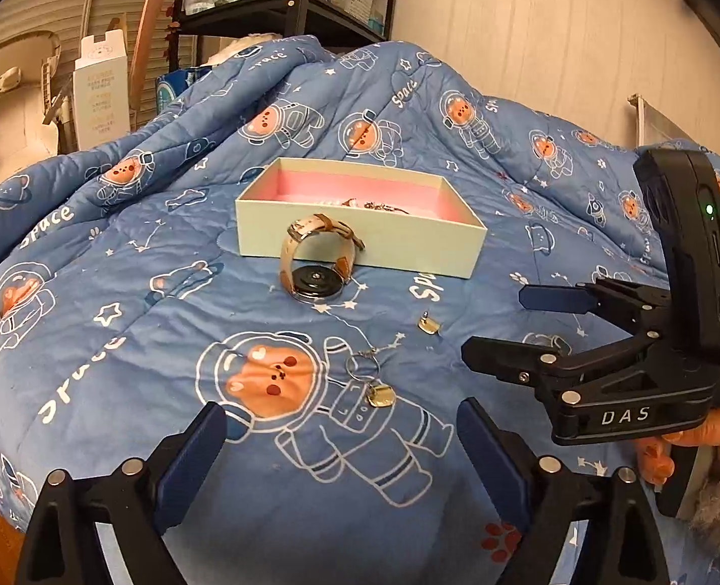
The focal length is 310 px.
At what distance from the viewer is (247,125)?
359 millimetres

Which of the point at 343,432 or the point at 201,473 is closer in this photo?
the point at 201,473

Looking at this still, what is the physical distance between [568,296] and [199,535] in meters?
0.244

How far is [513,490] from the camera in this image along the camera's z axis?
2.42 inches

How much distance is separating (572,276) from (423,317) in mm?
244

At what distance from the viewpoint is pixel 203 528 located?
79 millimetres

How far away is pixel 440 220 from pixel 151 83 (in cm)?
96.5

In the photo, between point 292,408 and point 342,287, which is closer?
point 292,408

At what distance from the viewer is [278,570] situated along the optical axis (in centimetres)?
7.3

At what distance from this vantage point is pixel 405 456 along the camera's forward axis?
12.2cm

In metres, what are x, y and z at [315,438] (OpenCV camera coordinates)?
(-0.019, 0.064, 0.124)

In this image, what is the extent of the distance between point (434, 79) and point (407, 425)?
0.539 meters

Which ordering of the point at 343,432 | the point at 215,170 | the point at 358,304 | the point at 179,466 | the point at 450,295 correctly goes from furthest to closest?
the point at 215,170 > the point at 450,295 > the point at 358,304 > the point at 343,432 > the point at 179,466

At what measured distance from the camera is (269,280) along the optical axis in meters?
0.220

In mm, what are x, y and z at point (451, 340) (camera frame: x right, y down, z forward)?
(60, 30, 195)

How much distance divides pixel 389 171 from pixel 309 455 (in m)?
0.317

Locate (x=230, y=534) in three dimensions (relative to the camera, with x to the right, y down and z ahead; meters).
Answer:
(-0.047, 0.089, 0.080)

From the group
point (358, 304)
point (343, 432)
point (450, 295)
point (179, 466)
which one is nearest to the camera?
point (179, 466)

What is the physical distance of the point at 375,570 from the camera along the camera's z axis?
7.8 centimetres

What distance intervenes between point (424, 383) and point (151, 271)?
0.213 m

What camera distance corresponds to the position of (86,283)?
0.171 metres

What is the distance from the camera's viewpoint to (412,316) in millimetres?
208
